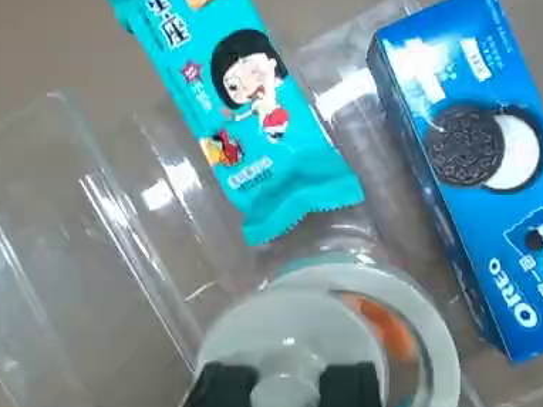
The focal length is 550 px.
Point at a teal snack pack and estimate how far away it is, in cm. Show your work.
Location: (188, 9)
Opposite edges: (186, 121), (285, 67)
Apparent size = √((285 - 186)² + (121 - 67)²) = 113 px
True size ≈ 4.5 cm
Depth = focal length · true size / apparent size = 550 · 4.5 / 113 = 21.9 cm
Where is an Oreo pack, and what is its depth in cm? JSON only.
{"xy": [459, 98], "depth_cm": 26.0}
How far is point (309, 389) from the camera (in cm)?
13.8
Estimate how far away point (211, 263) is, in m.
0.35
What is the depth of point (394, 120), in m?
0.30
